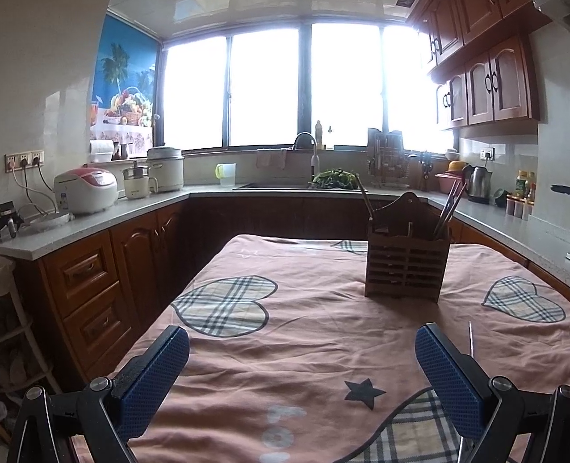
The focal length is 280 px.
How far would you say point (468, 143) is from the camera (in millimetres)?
1771

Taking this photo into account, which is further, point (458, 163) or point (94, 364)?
point (458, 163)

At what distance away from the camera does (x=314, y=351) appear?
32.2 centimetres

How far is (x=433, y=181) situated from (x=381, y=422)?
1.929 meters

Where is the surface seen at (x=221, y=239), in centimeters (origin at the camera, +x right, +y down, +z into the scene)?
(-39.1, 4.4, 167.8)

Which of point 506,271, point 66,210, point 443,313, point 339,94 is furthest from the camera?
point 339,94

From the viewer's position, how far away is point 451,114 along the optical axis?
151.0 cm

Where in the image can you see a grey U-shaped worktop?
(143, 204)

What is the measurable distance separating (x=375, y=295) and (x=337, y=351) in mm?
179

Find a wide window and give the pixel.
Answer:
(304, 83)

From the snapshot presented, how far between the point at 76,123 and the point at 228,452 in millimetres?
1784

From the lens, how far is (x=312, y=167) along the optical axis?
6.245ft

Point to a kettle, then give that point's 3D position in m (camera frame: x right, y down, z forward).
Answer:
(479, 184), at (1.170, -0.306, 1.353)

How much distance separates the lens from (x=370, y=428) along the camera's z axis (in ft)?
0.667

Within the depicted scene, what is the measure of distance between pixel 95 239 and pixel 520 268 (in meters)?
1.386

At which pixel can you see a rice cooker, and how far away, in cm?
[86,189], 99.5 cm

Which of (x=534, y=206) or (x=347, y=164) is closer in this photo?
(x=534, y=206)

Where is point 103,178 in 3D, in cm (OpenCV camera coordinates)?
(-86.4, -26.0, 109.0)

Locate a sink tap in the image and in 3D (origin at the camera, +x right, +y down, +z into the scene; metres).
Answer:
[308, 143], at (0.174, -0.659, 1.997)

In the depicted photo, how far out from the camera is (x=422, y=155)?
67.81 inches

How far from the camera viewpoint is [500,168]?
4.380 feet

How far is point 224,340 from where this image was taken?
0.341m
